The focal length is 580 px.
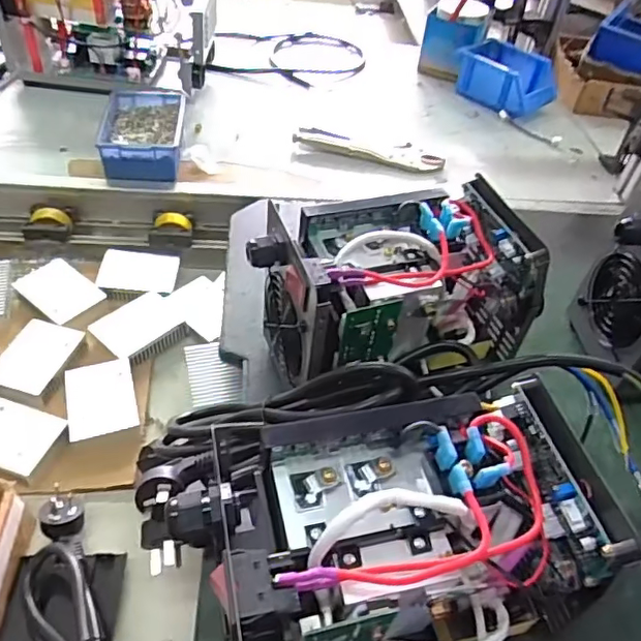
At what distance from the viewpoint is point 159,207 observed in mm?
747

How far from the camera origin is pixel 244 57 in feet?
3.361

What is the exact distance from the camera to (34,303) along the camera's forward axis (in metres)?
0.645

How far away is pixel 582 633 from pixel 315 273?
30.8 cm

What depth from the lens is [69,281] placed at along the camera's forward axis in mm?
666

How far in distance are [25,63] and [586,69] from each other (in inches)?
36.08

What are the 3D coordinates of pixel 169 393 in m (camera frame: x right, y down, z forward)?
(-0.163, 0.078, 0.620)

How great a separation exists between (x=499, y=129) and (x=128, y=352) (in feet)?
2.256

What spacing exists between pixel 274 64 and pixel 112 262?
20.96 inches

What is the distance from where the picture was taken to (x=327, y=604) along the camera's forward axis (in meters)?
0.287

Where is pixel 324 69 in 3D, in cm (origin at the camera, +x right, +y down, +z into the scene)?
(0.7, -45.4, 104.2)

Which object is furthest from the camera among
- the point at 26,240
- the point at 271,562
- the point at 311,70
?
the point at 311,70

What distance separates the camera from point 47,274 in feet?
2.204

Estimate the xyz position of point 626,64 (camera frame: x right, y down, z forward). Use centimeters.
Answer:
(49.4, -41.4, 93.2)

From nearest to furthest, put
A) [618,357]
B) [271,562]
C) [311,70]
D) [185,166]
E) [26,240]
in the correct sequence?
[271,562] < [618,357] < [26,240] < [185,166] < [311,70]

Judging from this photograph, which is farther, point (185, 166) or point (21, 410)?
point (185, 166)

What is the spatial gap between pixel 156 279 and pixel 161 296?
0.086ft

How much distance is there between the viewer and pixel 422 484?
1.055ft

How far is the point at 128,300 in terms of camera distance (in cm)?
66.5

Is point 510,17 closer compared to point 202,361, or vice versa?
point 202,361

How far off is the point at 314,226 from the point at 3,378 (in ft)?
1.165

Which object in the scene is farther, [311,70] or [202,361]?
[311,70]

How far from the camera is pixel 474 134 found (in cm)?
91.8
